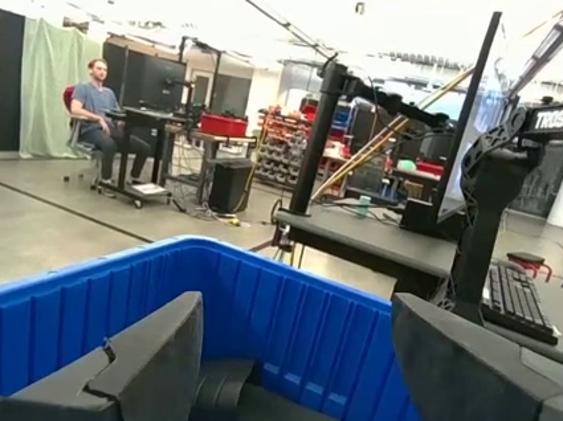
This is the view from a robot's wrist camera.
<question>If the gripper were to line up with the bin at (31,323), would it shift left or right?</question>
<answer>left</answer>
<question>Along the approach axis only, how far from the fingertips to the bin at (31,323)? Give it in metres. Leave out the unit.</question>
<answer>0.228</answer>
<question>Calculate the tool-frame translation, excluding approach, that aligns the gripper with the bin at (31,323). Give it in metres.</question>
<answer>left 0.211 and down 0.145</answer>
